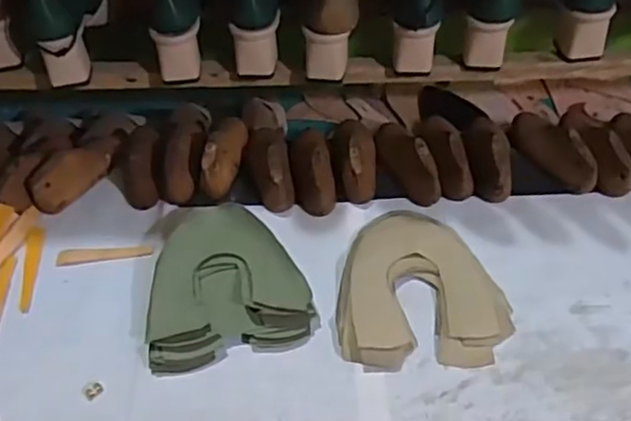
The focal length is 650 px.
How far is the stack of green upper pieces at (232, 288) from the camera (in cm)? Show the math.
Edge pixels: (146, 317), (319, 318)
Actual span ~ 18.7 cm
Span in the image = sqrt((319 - 146)**2 + (318 - 317)**2) = 173 px
Distance = focal length * actual span / span in the image = 650 * 18.7 / 173 = 70.3 cm
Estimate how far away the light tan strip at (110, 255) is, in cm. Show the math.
Edge pixels: (56, 258), (153, 249)
Actual span ~ 11.4 cm
Span in the image = sqrt((153 - 56)**2 + (258 - 249)**2) = 97 px
Distance = focal length * actual span / span in the image = 650 * 11.4 / 97 = 76.4 cm
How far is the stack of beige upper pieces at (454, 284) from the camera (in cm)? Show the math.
Edge pixels: (336, 308), (511, 307)
Actual span ~ 18.9 cm
Span in the image = sqrt((511 - 336)**2 + (308 - 307)**2) = 175 px
Distance = focal length * actual span / span in the image = 650 * 18.9 / 175 = 70.2 cm
